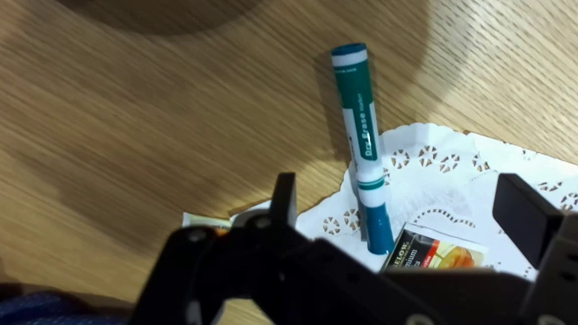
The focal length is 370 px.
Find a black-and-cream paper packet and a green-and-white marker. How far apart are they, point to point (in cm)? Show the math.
Black-and-cream paper packet: pixel (439, 248), depth ≈ 25.8 cm
Green-and-white marker: pixel (365, 148), depth ≈ 21.2 cm
Gap in the image plane ≈ 9.0 cm
Depth gap = 25.8 − 21.2 = 4.6 cm
Distance = √(gap in the image plane² + depth gap²) = √(9.0² + 4.6²) = 10.1 cm
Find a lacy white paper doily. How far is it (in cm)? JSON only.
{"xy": [437, 181], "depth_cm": 23.9}
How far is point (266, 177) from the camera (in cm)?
23.2
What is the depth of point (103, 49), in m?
0.20
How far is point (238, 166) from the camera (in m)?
0.23
